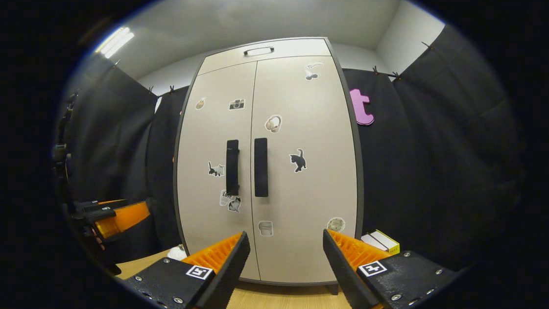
camera to pixel (x=387, y=202) longer than camera to pixel (x=224, y=190)? Answer yes or no.
=> Yes.
how far apart pixel (x=406, y=128) and pixel (x=414, y=130)
(Unit: m) Digits only.
=> 0.061
What is the distance between pixel (x=341, y=143) and pixel (x=250, y=272), measured point to point (m)? Digits only.
=> 0.484
Can you tell how far pixel (x=414, y=130) is from the camera (m)? Digits only.
=> 0.639
